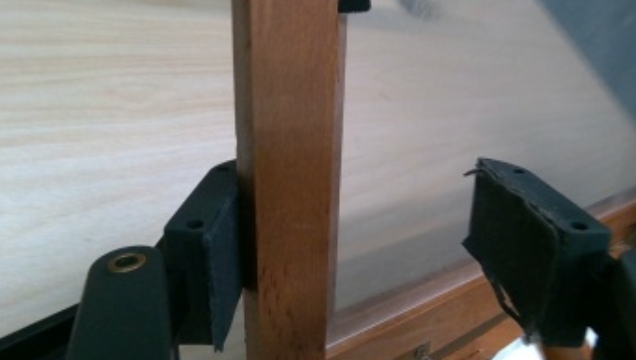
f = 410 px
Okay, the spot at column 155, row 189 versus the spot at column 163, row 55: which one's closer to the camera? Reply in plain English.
The spot at column 155, row 189 sits closer.
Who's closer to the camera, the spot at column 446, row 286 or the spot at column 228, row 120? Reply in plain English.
It's the spot at column 446, row 286.
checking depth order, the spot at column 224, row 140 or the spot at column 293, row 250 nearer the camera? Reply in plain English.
The spot at column 293, row 250, it seems.
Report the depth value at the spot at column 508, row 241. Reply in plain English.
3.2 in or so.
